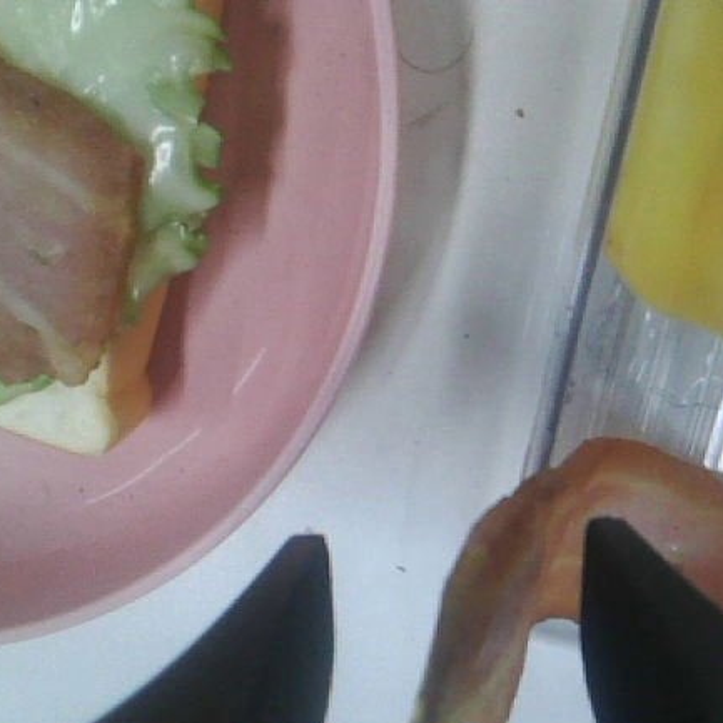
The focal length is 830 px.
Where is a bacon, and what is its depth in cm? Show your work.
Position in the image: (25, 184)
Edges: (25, 74), (25, 379)
Size in pixels = 379 − 74 = 305 px
Real size ≈ 5.1 cm
Depth = focal length × real size / size in pixels = 830 × 5.1 / 305 = 13.9 cm
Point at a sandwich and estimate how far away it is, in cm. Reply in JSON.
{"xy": [62, 149], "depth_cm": 13.7}
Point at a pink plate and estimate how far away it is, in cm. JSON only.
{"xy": [32, 538], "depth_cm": 17.7}
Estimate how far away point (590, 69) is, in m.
0.159
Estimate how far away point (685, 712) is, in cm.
8.6
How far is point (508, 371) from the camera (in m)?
0.175
